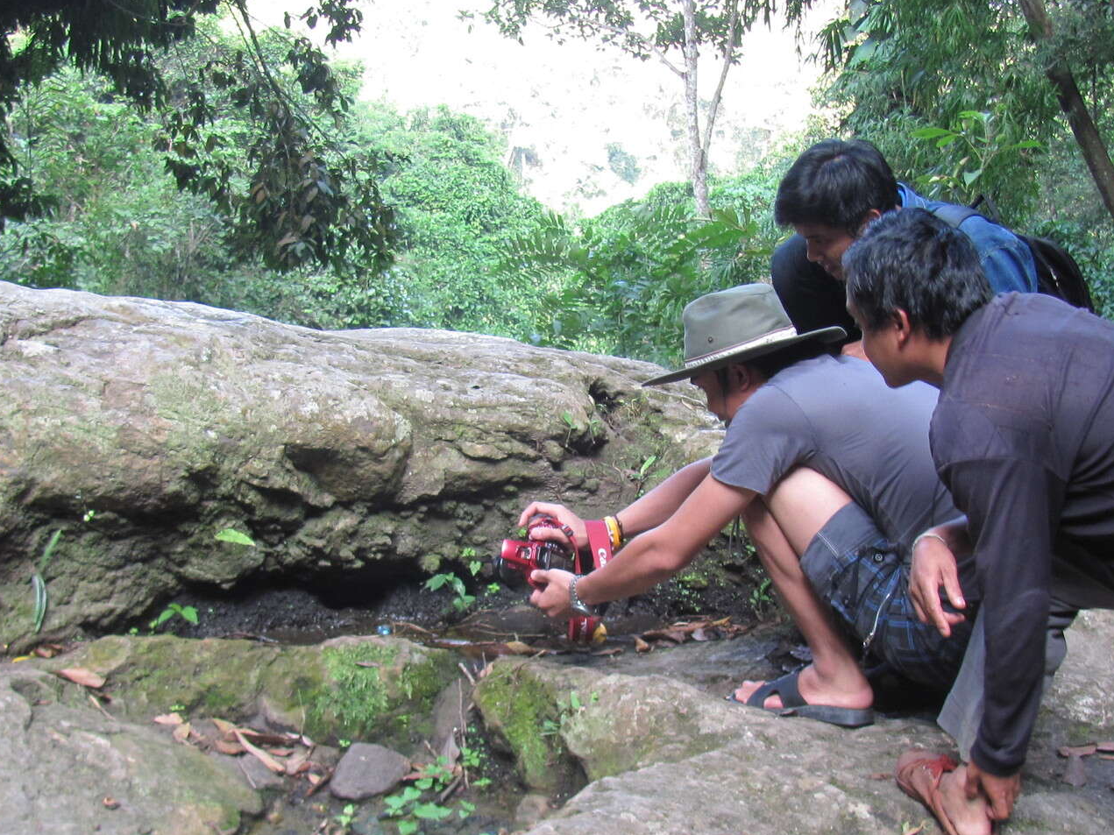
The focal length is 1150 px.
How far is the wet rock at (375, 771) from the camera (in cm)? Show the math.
Edges: (333, 771), (410, 771)
Physical size ≈ 20.1 cm
Apparent size = 410 − 333 = 77 px
Depth = focal length × physical size / apparent size = 1150 × 20.1 / 77 = 300.2 cm
